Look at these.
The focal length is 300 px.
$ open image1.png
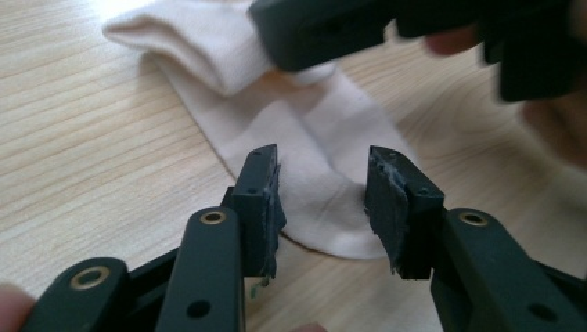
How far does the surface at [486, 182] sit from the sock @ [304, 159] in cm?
~9.1 cm
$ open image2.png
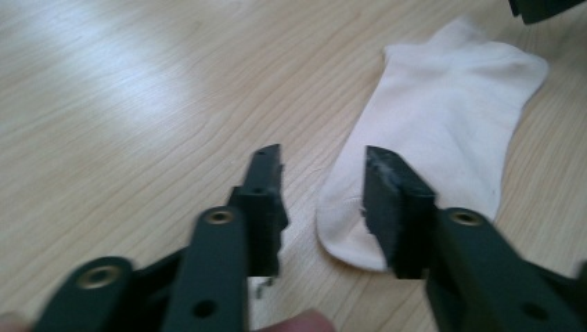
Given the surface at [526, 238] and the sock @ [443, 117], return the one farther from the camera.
the sock @ [443, 117]
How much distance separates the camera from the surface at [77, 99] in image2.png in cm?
~19.5 cm
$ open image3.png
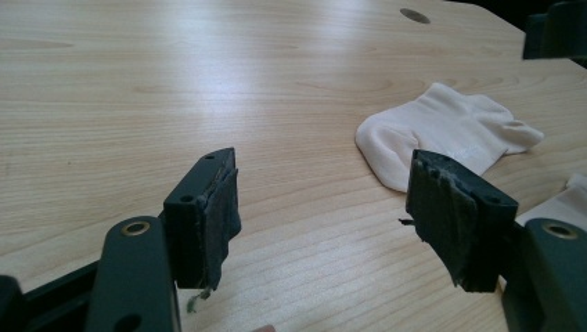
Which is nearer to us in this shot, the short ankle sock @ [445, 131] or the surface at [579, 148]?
the short ankle sock @ [445, 131]
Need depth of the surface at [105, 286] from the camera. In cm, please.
~5.2 cm
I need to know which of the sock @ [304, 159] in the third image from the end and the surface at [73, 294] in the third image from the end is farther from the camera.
the sock @ [304, 159] in the third image from the end
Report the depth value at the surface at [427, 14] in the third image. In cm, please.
~46.8 cm
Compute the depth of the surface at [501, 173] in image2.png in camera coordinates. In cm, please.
~15.1 cm
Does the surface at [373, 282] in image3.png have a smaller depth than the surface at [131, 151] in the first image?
no
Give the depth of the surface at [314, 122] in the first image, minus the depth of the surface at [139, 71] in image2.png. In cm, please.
-7.5 cm
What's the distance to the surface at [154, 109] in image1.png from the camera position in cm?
~12.4 cm
